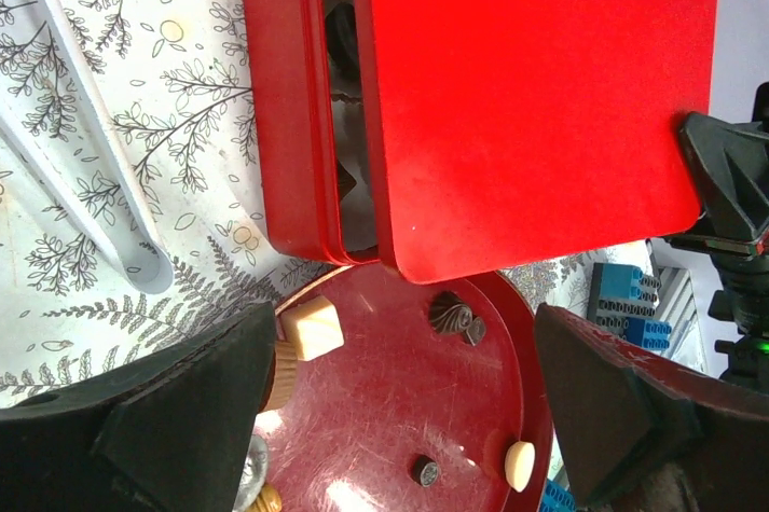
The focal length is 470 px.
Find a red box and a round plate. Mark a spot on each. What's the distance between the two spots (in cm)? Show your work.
Red box: at (533, 92), depth: about 19.5 cm
Round plate: at (409, 396), depth: about 30.4 cm
Gap in the image plane: about 16.9 cm
Depth gap = 30.4 - 19.5 = 10.9 cm
Total distance = sqrt(gap in the image plane^2 + depth gap^2) = sqrt(16.9^2 + 10.9^2) = 20.1 cm
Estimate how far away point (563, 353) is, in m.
0.123
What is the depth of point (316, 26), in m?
0.178
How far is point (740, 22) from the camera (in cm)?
40.6
